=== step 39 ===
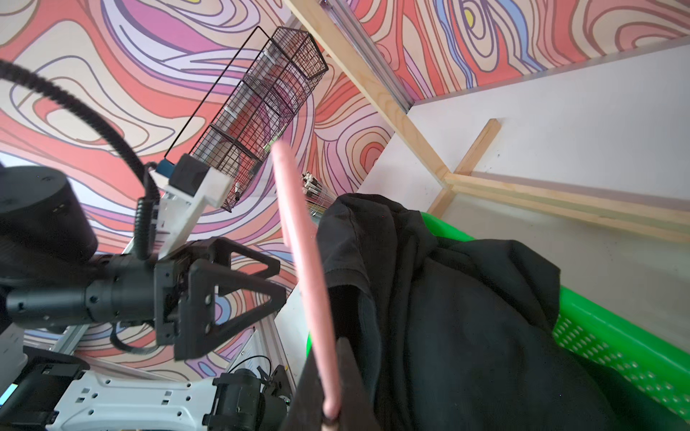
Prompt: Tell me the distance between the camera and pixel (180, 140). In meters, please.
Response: 0.551

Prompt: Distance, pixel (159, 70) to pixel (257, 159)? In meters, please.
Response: 0.266

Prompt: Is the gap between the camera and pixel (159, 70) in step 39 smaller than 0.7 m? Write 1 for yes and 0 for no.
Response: 1

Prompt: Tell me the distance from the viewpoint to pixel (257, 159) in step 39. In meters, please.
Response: 0.522

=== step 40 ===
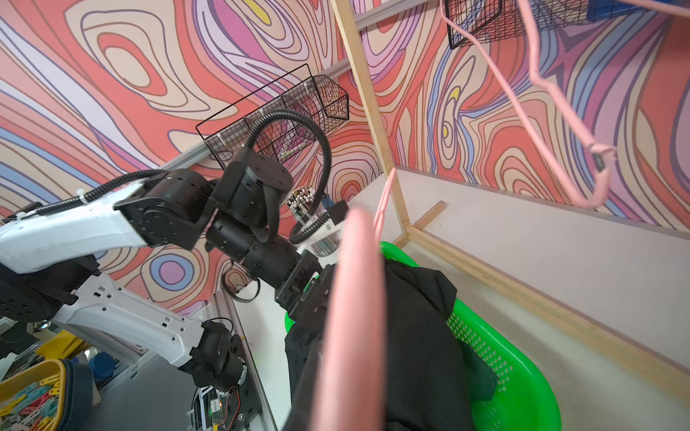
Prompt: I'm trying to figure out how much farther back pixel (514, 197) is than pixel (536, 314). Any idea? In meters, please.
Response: 0.214

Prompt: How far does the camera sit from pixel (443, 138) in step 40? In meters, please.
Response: 0.727

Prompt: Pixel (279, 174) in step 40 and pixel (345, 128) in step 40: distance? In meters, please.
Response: 0.632

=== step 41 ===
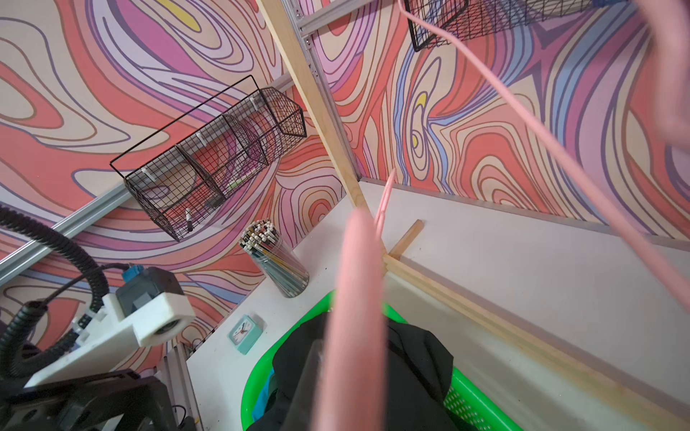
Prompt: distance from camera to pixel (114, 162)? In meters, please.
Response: 0.487

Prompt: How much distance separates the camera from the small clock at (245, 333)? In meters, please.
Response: 0.555

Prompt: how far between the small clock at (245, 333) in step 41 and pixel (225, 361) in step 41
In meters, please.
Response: 0.076

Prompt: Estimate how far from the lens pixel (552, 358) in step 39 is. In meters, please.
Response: 0.161

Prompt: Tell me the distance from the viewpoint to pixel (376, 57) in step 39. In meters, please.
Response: 0.685

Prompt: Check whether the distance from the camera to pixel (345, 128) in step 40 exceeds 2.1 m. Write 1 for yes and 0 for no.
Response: 0

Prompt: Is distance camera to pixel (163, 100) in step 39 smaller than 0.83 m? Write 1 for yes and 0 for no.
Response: 1

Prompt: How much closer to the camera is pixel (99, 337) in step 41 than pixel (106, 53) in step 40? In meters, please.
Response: 0.317

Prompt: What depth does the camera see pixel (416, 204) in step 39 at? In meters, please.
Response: 0.500

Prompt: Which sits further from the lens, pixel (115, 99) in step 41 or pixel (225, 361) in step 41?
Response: pixel (225, 361) in step 41

